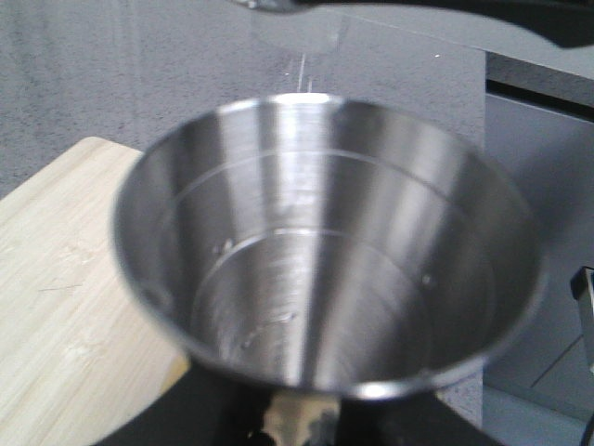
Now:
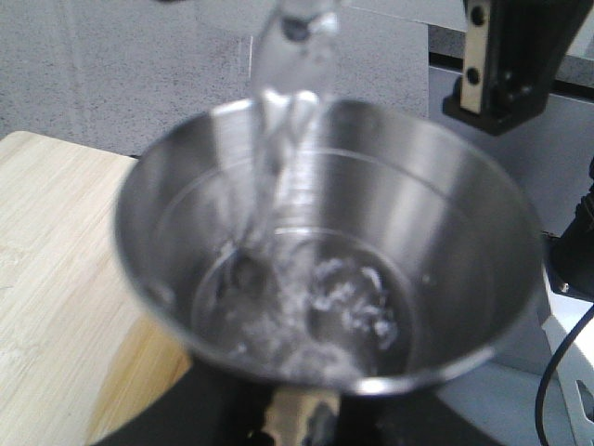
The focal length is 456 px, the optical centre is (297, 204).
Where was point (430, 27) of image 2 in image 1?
[487, 54]
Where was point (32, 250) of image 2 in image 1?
[100, 251]
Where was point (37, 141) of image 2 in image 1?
[108, 148]
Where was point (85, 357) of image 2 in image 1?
[145, 359]
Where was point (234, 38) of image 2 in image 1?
[293, 57]
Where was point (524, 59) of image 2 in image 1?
out of view
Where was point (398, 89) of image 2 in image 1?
[454, 115]
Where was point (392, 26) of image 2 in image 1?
[449, 51]
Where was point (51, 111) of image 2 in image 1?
[120, 119]
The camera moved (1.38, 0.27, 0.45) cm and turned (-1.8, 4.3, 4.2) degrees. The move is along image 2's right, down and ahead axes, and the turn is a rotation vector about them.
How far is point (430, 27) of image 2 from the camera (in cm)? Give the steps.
Same point in image 1: (487, 54)
Lens distortion: small
Corrected for the turn = (487, 54) rotated by (1.8, -4.3, -4.2) degrees = (438, 30)
Disparity in x = 438 − 430 = 8 px, too small to triangulate
Depth by eye ≈ 66.7 cm
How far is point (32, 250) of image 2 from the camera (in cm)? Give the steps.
Same point in image 1: (100, 251)
Lens distortion: small
Corrected for the turn = (100, 251) rotated by (1.8, -4.3, -4.2) degrees = (62, 254)
Disparity in x = 62 − 32 = 30 px
Pixels from centre = 62 − 297 = -235 px
Depth = (focal length × move right − pixels from centre × move ahead) / disparity = (456 × 1.38 − (-235) × 0.45) / 30 = (629.28 − (-105.75)) / 30 = 735.03 / 30 = 24.5 cm
